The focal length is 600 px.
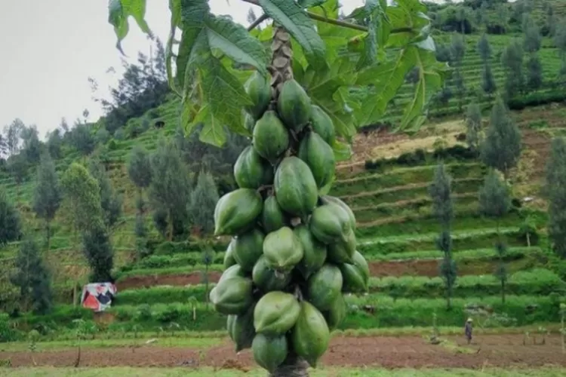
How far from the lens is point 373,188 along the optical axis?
4809 cm

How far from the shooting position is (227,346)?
78.9 feet

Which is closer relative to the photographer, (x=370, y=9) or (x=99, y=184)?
(x=370, y=9)

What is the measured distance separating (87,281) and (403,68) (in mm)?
42159

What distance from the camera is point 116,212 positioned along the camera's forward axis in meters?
47.1

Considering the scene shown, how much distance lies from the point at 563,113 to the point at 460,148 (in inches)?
486

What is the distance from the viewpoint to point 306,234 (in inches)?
68.6

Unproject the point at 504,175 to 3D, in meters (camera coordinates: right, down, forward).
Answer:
(16.62, -0.99, 44.81)

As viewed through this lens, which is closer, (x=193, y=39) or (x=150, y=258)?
(x=193, y=39)

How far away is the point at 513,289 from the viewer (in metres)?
32.3

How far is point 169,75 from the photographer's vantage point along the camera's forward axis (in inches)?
72.0

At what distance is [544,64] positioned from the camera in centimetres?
6831

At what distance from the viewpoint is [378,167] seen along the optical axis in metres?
51.0

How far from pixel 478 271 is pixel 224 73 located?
36.4 m

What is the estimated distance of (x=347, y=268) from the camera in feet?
6.20

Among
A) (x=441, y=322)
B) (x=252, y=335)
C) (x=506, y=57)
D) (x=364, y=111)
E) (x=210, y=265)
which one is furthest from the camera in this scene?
(x=506, y=57)

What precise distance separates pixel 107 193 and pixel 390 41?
155 feet

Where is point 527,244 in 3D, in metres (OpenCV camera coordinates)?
(15.25, 3.50, 37.19)

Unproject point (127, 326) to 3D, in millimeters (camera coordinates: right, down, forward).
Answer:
(-8626, 7623, 33062)

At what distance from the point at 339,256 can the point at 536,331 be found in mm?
28060

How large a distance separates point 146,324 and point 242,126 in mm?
33025

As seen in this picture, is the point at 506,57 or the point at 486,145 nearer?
the point at 486,145

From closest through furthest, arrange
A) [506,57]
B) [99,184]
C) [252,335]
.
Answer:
[252,335] → [99,184] → [506,57]
